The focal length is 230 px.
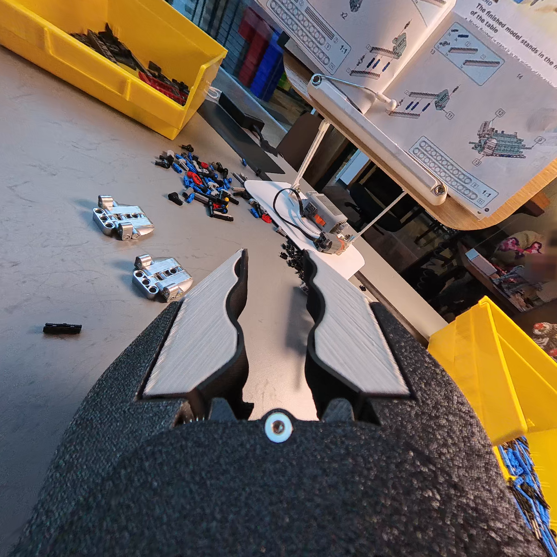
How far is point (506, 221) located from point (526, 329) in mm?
1991

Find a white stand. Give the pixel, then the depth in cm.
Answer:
[292, 231], 35.9 cm

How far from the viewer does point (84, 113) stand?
269 mm

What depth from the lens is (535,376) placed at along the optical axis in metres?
0.34

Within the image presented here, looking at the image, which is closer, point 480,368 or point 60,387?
point 60,387

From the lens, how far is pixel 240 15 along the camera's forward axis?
13.102ft

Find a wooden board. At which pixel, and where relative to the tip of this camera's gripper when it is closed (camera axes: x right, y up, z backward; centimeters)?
(502, 212), offset (25.3, 6.0, -11.0)

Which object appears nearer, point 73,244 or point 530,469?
point 73,244

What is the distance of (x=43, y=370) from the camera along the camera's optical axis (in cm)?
12.1

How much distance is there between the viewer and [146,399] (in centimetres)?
6.1

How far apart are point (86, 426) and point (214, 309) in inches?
1.85

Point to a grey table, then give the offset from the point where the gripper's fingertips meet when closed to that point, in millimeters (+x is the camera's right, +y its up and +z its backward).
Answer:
(60, 150), offset (-201, 103, -63)

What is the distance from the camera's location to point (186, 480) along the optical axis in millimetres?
44

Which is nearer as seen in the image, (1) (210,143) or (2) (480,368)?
(2) (480,368)

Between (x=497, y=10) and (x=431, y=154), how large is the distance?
0.475 ft

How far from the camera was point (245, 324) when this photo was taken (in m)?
0.21

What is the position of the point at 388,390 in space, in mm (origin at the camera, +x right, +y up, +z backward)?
(30, -30, -63)

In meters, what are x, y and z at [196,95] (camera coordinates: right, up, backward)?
(-0.116, 0.259, -0.330)

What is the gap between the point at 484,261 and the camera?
1406mm

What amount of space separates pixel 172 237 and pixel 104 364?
0.12 m
